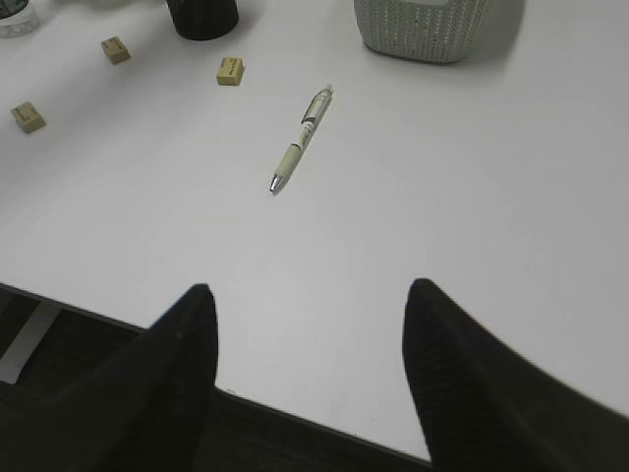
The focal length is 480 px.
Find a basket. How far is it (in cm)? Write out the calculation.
Pixel: (420, 29)
Opposite edges: (361, 31), (480, 31)
Apparent size = 480 - 361 = 119 px
Real size: about 11.7 cm
Depth = focal length * real size / apparent size = 480 * 11.7 / 119 = 47.2 cm
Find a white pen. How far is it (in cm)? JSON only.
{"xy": [315, 112], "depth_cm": 47.0}
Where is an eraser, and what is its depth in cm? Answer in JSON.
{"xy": [232, 68], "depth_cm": 50.6}
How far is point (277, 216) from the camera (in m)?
0.405
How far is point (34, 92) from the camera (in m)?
0.522
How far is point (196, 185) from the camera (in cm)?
43.2
